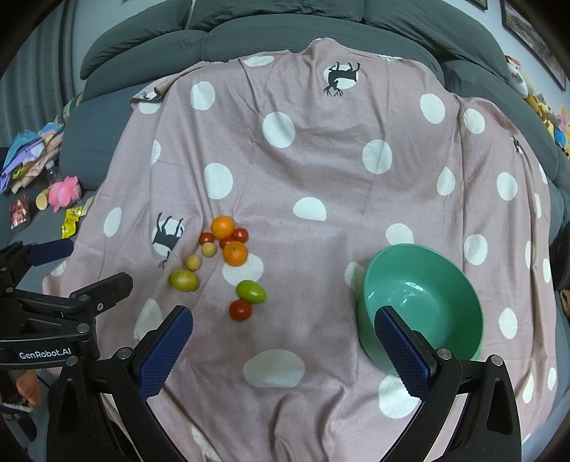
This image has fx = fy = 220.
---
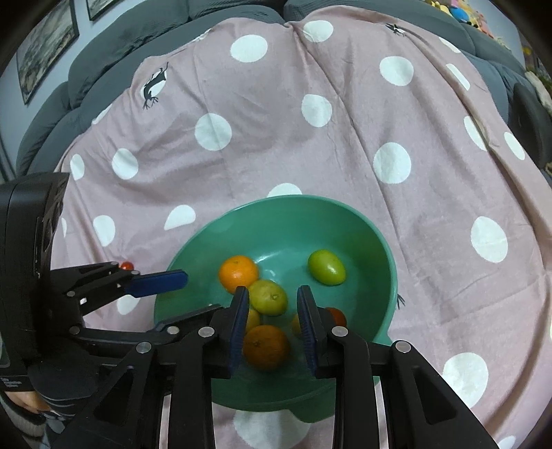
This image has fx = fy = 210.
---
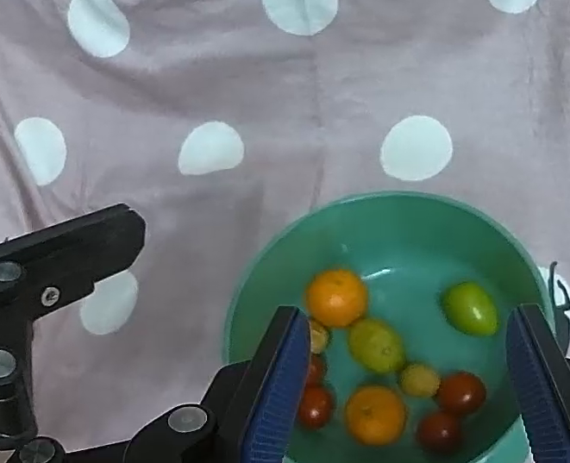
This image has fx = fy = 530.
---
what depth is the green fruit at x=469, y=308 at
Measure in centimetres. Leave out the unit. 35.1
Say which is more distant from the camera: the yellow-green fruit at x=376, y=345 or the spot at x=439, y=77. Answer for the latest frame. spot at x=439, y=77
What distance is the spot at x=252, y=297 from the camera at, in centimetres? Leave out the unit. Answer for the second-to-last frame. 20.4
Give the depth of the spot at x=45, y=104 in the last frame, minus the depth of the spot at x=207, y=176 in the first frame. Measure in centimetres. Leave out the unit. 13.1
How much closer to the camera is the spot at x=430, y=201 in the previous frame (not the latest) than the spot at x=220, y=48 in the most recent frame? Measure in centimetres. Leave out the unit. 22.9
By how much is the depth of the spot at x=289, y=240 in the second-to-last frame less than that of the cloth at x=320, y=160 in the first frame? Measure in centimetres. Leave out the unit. 14.5
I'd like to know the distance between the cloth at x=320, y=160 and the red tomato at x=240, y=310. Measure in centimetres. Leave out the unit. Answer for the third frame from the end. 30.5
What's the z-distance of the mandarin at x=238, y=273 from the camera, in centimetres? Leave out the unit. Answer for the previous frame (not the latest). 22.6
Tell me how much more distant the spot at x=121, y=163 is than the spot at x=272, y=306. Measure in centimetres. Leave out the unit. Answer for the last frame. 15.3
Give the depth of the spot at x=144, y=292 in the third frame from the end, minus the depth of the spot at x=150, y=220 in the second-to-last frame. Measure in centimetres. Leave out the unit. -8.5
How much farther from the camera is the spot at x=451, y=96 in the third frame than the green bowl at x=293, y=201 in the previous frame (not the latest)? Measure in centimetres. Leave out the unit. 24.1
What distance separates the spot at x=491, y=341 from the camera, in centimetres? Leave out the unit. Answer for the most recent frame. 35.5
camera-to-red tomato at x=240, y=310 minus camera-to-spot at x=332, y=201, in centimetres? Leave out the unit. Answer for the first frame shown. -16.5
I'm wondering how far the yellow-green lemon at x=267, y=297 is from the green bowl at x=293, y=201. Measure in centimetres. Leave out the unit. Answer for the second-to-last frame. 10.3
